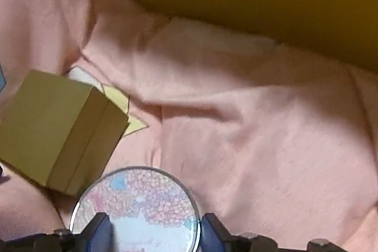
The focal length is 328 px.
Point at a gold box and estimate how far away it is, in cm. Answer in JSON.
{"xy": [60, 133], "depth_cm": 16.5}
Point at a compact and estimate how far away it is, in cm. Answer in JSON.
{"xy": [143, 225], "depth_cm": 15.8}
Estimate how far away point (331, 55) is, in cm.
16.1
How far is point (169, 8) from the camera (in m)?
0.212
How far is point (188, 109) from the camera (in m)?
0.181
